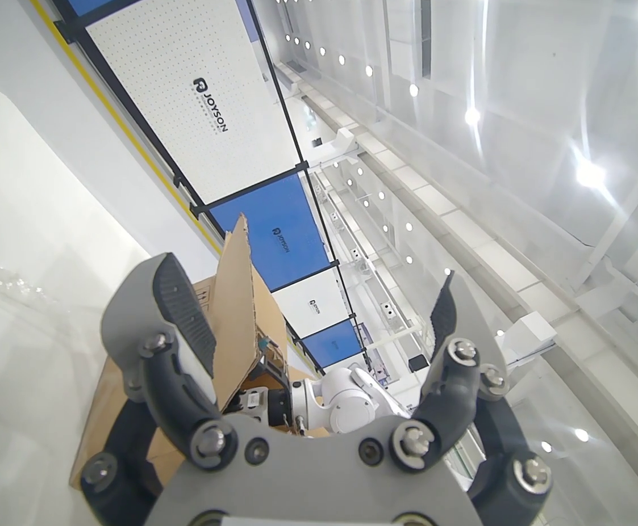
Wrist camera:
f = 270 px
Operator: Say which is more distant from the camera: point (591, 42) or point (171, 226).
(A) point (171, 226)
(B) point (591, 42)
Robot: B
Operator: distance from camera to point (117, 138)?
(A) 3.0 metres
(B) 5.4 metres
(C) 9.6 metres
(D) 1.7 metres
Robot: D
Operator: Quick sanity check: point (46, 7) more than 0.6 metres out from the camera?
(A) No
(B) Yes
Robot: B
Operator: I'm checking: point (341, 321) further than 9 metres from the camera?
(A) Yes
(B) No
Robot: B
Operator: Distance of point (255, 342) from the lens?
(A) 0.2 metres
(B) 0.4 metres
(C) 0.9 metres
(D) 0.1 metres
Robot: A
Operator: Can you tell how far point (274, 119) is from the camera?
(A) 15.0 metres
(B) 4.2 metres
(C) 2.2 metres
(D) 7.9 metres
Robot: C
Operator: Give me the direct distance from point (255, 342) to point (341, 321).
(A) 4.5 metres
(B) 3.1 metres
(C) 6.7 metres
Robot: A
